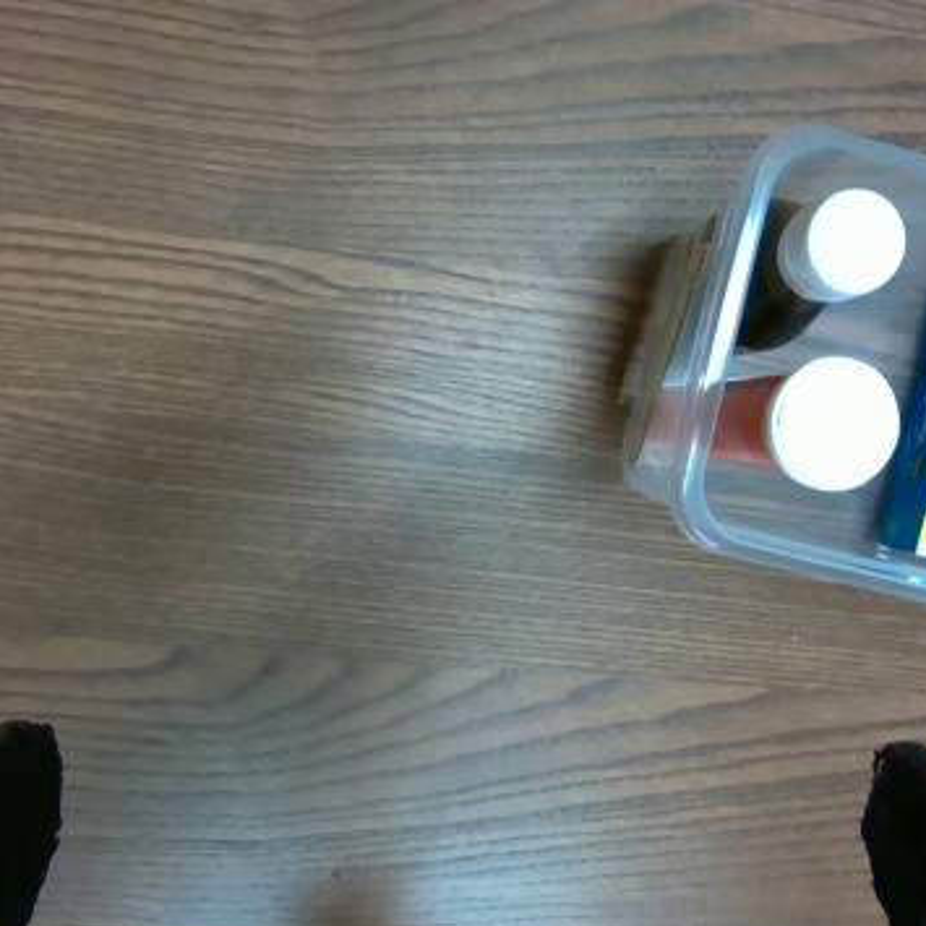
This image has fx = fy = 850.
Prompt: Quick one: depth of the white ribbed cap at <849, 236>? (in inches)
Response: 9.2 in

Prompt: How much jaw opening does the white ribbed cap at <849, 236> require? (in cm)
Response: 3.5 cm

